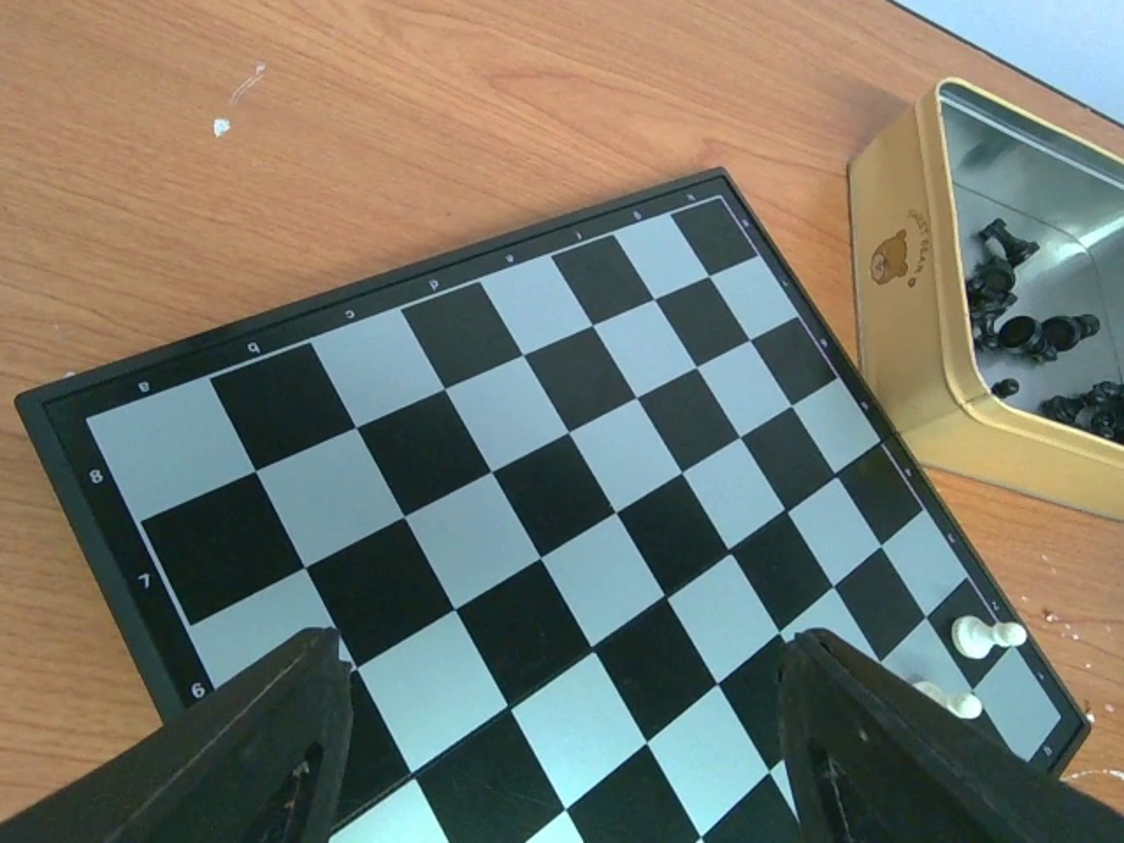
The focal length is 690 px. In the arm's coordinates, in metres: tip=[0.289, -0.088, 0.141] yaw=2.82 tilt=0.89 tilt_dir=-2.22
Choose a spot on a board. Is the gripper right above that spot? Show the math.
Board: pixel (571, 461)
Spot straight below the gripper: (420, 693)
Error right in the image ≈ 0.045 m
Error up in the image ≈ 0.074 m
Image right, in the arm's axes = (cos(yaw), sin(yaw)) = (cos(2.82), sin(2.82)) = (-0.949, 0.316)
Image up, in the arm's axes = (-sin(yaw), cos(yaw)) = (-0.316, -0.949)
Move = error right × image right + error up × image up = 0.045 × (-0.949, 0.316) + 0.074 × (-0.316, -0.949) = (-0.066, -0.056) m
Goal = tip + move = (0.289, -0.088) + (-0.066, -0.056) = (0.223, -0.144) m
Length of the move = √((-0.066)² + (-0.056)²) = 0.087 m
Lined up (within 0.02 m)? 0.087 ≥ 0.02, so no
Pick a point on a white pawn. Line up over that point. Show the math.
White pawn: pixel (973, 636)
Spot straight below the gripper: (420, 693)
Error right in the image ≈ 0.207 m
Error up in the image ≈ 0.021 m
Image right, in the arm's axes = (cos(yaw), sin(yaw)) = (cos(2.82), sin(2.82)) = (-0.949, 0.316)
Image up, in the arm's axes = (-sin(yaw), cos(yaw)) = (-0.316, -0.949)
Move = error right × image right + error up × image up = 0.207 × (-0.949, 0.316) + 0.021 × (-0.316, -0.949) = (-0.203, 0.045) m
Goal = tip + move = (0.289, -0.088) + (-0.203, 0.045) = (0.086, -0.043) m
Length of the move = √((-0.203)² + 0.045²) = 0.208 m
Lined up before the move (within 0.02 m)? 0.208 ≥ 0.02, so no
